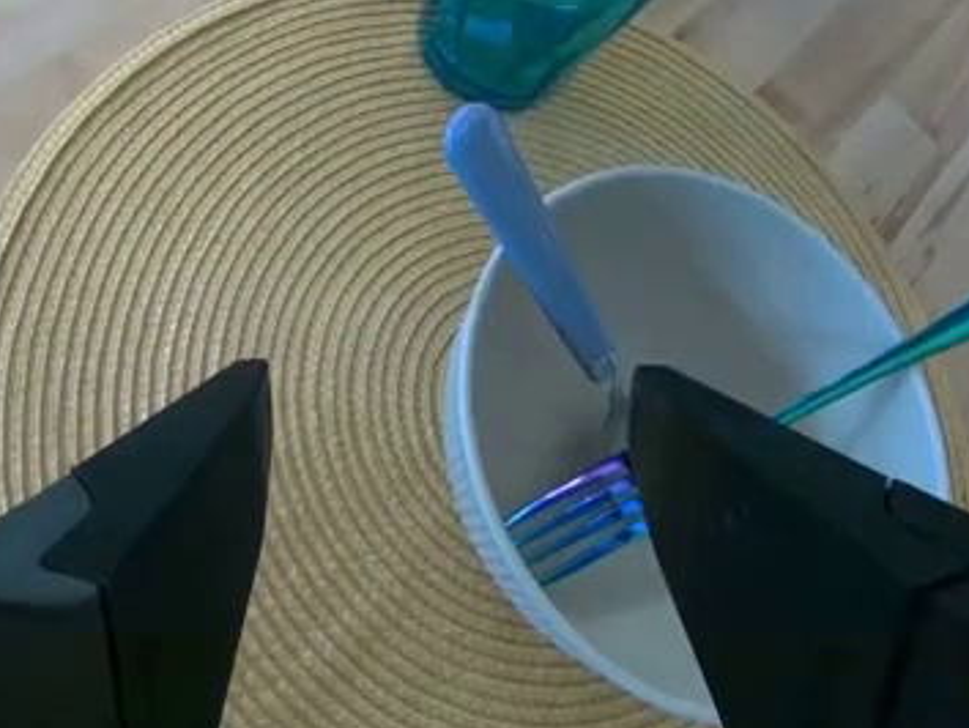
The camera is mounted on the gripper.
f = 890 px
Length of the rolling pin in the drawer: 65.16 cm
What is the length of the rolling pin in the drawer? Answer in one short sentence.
The rolling pin in the drawer is 65.16 cm long.

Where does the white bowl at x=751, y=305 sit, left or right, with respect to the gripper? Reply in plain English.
Right, I think.

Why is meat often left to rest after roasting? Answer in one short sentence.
Resting helps the meat keep its juices when it is cut.

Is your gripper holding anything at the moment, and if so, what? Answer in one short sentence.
No, the gripper's jaws are open and nothing is held between them.

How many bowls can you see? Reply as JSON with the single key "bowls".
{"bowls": 1}

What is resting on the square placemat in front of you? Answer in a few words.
The placemat is round; a bowl rests on it.

